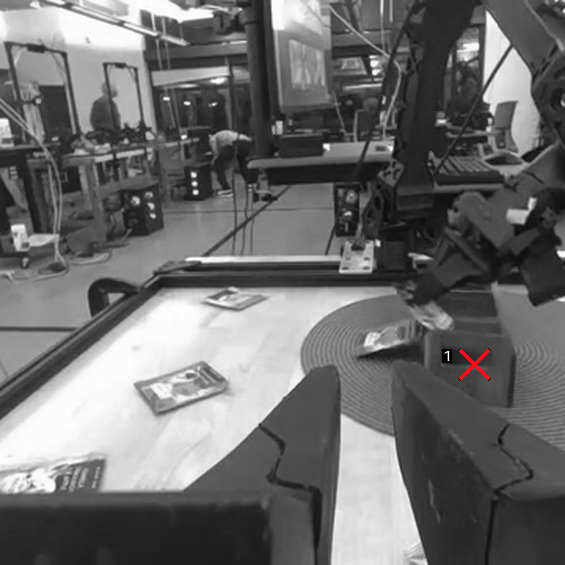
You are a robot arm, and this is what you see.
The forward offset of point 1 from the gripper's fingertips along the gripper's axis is 11.5 inches.
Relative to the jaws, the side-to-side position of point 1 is 5.0 inches to the right.
